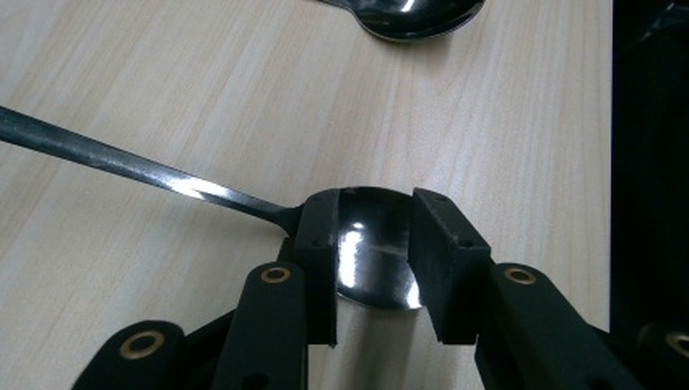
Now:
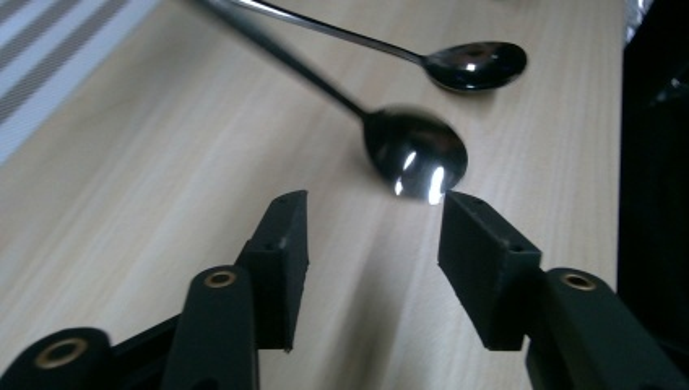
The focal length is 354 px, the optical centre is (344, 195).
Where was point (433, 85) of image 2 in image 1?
[366, 36]
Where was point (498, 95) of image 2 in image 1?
[452, 39]
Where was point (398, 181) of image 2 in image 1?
moved
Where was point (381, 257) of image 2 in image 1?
hidden
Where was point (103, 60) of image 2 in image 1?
out of view
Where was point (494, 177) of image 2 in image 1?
[451, 154]
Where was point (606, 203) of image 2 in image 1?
[596, 173]
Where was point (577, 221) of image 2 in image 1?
[560, 202]
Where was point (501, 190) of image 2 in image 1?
[459, 171]
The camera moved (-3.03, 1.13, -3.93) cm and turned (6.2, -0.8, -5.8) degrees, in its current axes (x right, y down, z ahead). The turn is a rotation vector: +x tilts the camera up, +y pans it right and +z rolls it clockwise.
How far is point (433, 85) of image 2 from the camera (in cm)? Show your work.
Same point in image 1: (366, 36)
Lens distortion: small
Without the rotation = (366, 36) rotated by (-6.2, 0.8, 5.8) degrees = (383, 83)
Disparity in x = 383 − 433 = -50 px
Pixels from centre = 383 − 344 = 39 px
Depth = (focal length × move right − pixels from centre × move ahead) ÷ disparity = (354 × (-3.03) − 39 × (-3.93)) ÷ (-50) = (-1072.62 − (-153.27)) ÷ (-50) = -919.35 ÷ (-50) = 18.4 cm
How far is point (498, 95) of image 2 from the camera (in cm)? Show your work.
Same point in image 1: (452, 39)
Lens distortion: small
Without the rotation = (452, 39) rotated by (-6.2, 0.8, 5.8) degrees = (466, 94)
Disparity in x = 466 − 498 = -32 px
Pixels from centre = 466 − 344 = 122 px
Depth = (focal length × move right − pixels from centre × move ahead) ÷ disparity = (354 × (-3.03) − 122 × (-3.93)) ÷ (-32) = (-1072.62 − (-479.46)) ÷ (-32) = -593.16 ÷ (-32) = 18.5 cm
